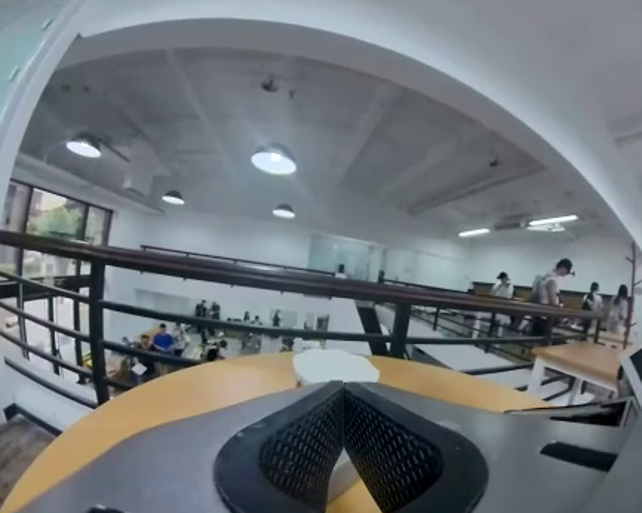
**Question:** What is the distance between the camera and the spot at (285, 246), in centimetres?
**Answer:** The depth of the spot at (285, 246) is 594 centimeters.

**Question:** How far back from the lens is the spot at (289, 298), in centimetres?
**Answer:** The estimated depth of the spot at (289, 298) from the camera is 604 centimeters.

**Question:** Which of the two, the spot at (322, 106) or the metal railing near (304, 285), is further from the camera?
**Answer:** In terms of distance to the camera, between the spot at (322, 106) and the metal railing near (304, 285) the larger belongs to the spot at (322, 106).

